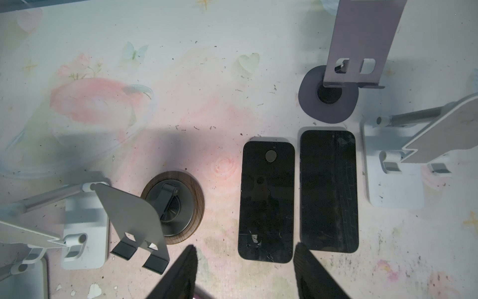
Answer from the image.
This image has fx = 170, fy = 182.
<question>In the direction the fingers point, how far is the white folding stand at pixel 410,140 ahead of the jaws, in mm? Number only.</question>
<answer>89</answer>
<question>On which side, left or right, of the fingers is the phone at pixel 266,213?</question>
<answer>right</answer>
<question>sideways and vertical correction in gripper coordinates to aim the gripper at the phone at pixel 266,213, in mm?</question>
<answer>right: 33, down: 80</answer>
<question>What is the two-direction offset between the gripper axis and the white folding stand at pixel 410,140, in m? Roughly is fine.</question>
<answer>right: 0.16, up: 0.03</answer>
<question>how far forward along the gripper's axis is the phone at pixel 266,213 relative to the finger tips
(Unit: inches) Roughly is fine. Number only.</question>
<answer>4</answer>
